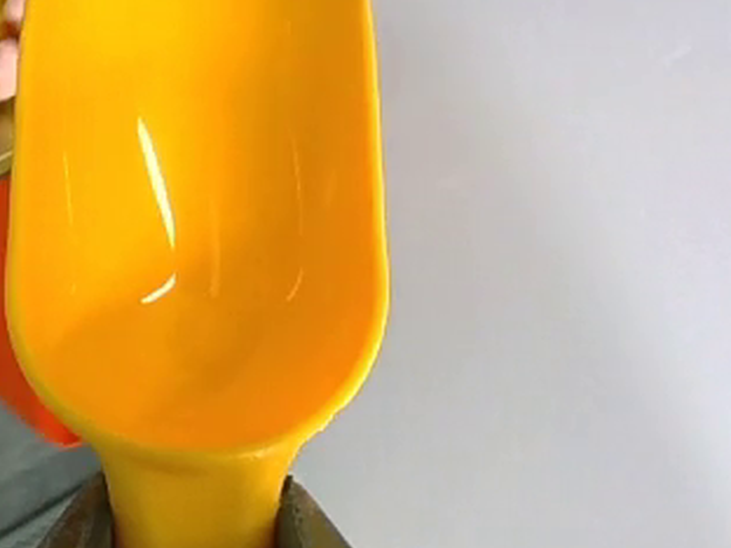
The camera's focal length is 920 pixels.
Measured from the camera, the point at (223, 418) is 120 mm away.
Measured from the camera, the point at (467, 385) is 636 mm away.
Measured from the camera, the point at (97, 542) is 107 mm away.
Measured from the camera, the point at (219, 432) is 118 mm away.
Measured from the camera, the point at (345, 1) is 136 mm away.
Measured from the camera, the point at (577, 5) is 537 mm away.
